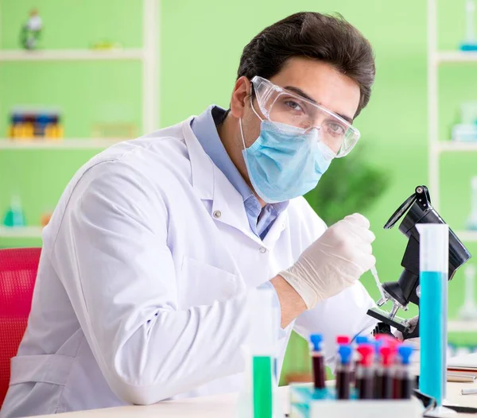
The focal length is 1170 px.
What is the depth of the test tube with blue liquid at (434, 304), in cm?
161.3
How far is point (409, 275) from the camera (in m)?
1.947
